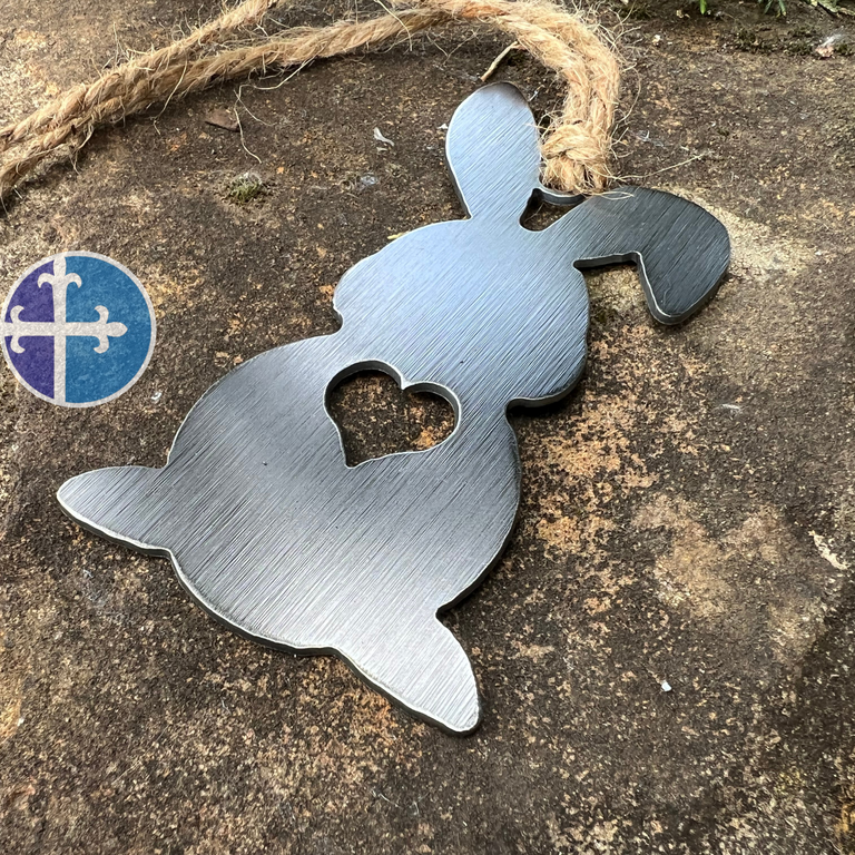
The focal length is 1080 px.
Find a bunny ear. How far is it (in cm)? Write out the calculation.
Position in the image: (493, 151)
Opposite edges: (492, 84), (494, 216)
Apparent size = sqrt((494 - 492)^2 + (216 - 84)^2) = 132 px
Physical size: about 2.1 cm
Depth = focal length * physical size / apparent size = 1080 * 2.1 / 132 = 17.2 cm
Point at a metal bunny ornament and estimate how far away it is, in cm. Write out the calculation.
Position in the image: (414, 504)
Opposite edges: (227, 622), (623, 189)
Apparent size = sqrt((623 - 227)^2 + (622 - 189)^2) = 587 px
Physical size: about 7.8 cm
Depth = focal length * physical size / apparent size = 1080 * 7.8 / 587 = 14.4 cm
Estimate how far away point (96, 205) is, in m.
0.17
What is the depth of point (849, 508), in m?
0.14
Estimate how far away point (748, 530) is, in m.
0.14
